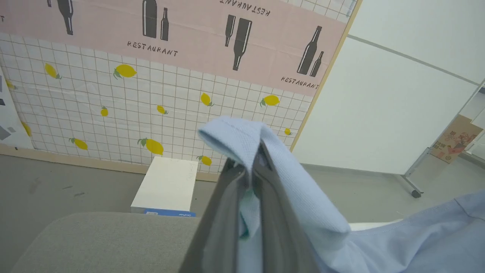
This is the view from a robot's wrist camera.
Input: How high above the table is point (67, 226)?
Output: 0 millimeters
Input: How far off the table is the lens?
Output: 455 millimeters
